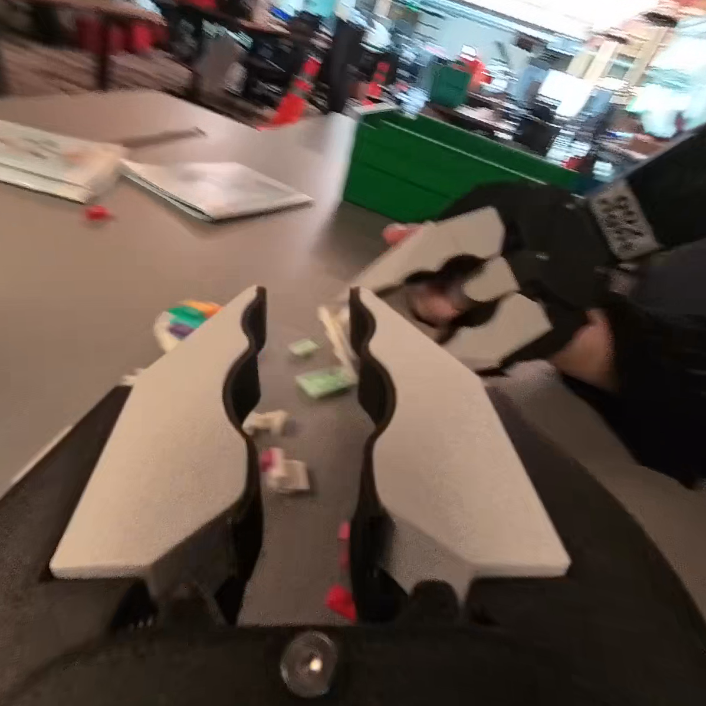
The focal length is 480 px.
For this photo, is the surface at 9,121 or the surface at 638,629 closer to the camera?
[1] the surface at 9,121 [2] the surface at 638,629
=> 2
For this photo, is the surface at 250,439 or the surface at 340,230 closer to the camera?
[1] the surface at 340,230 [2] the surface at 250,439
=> 2
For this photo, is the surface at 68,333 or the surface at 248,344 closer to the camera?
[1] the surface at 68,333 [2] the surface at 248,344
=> 2
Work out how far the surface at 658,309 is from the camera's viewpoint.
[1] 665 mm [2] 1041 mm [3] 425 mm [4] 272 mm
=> 2
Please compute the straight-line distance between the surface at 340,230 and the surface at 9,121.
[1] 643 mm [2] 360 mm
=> 2
